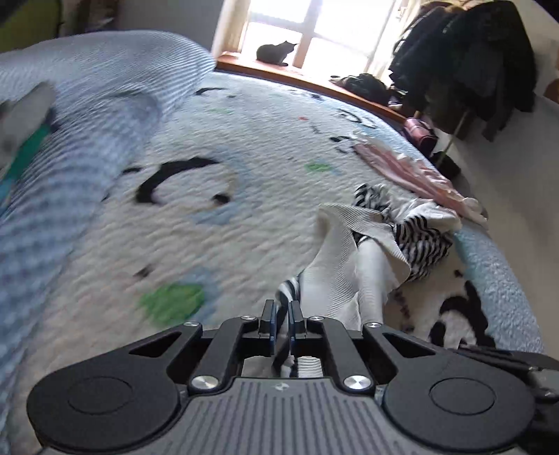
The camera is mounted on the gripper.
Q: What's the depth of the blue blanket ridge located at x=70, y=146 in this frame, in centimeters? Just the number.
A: 22.3
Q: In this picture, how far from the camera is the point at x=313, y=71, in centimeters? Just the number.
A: 221.1
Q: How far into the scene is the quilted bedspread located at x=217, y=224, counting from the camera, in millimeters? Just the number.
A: 335
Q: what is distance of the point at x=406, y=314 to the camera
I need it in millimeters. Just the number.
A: 313
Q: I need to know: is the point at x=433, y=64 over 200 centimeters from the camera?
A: no
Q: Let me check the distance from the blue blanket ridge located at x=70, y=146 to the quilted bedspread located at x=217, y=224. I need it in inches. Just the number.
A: 8.9
